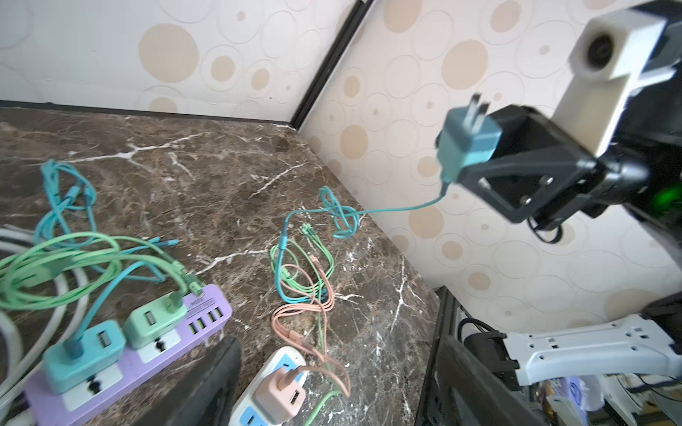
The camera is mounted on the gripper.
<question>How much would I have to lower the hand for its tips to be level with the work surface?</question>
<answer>around 25.7 cm</answer>
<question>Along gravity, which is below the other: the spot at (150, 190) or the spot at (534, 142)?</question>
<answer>the spot at (150, 190)</answer>
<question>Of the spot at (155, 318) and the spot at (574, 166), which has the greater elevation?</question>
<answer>the spot at (574, 166)</answer>
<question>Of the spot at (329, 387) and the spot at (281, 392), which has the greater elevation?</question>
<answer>the spot at (281, 392)</answer>
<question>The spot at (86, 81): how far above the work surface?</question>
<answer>around 2.0 cm</answer>
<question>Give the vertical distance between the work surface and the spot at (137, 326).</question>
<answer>around 7.5 cm</answer>
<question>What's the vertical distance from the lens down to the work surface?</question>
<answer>around 33.9 cm</answer>
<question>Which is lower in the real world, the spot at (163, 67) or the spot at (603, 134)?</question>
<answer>the spot at (163, 67)</answer>
